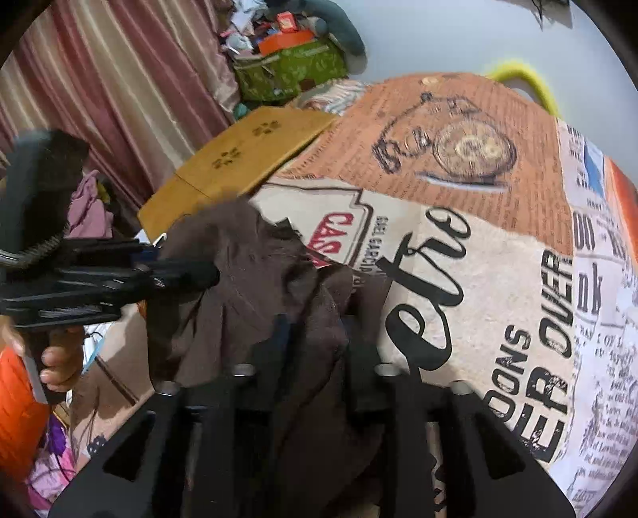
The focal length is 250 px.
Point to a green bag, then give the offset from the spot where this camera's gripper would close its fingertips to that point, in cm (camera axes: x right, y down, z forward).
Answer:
(291, 71), offset (-10.4, -100.6, 82.8)

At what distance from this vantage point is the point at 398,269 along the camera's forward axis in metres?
0.202

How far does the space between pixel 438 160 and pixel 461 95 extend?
0.193 meters

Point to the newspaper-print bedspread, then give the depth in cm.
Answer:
(499, 278), 15.7 cm

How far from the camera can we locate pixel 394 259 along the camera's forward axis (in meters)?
0.213

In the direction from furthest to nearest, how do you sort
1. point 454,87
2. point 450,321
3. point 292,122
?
point 292,122 > point 454,87 > point 450,321

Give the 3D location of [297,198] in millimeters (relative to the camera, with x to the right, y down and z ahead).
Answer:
(-20, -88, 322)

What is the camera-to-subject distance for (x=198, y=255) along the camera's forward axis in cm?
17.1

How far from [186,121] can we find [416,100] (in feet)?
4.357

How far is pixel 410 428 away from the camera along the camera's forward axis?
52 millimetres

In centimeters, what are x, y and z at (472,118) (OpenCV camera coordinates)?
(26.0, -23.7, 28.4)

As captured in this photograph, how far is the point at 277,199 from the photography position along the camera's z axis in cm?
32.7

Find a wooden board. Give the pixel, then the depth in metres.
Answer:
(239, 163), 0.495 metres

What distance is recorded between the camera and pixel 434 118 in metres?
0.314

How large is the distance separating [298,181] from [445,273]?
247 millimetres

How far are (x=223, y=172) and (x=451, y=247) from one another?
0.477 m

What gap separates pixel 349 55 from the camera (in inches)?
41.65

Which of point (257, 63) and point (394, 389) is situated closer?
point (394, 389)

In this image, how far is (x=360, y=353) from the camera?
0.296 ft

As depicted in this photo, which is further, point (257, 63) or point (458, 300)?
point (257, 63)
